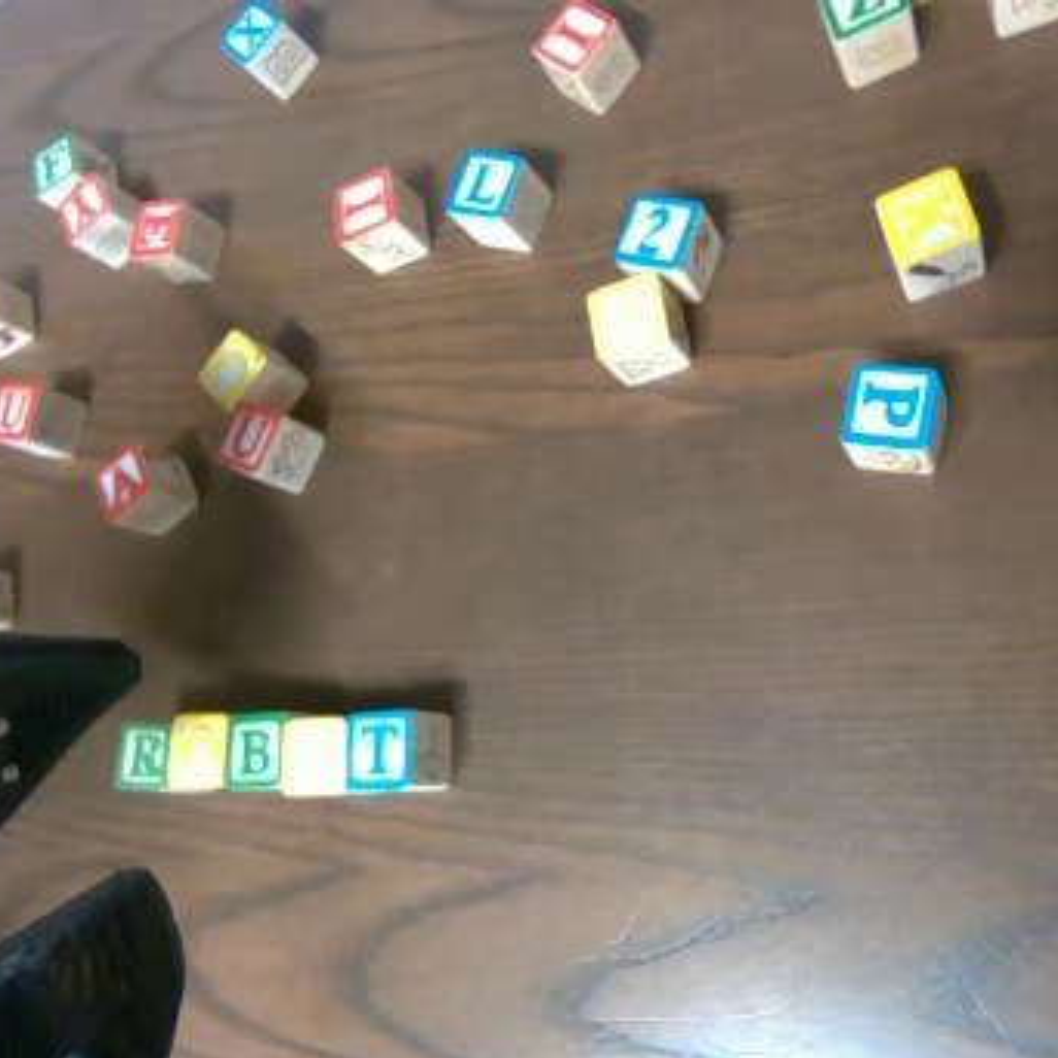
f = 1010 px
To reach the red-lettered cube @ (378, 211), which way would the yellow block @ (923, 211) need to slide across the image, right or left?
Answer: left
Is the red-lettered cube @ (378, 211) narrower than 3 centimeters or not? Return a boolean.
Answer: false
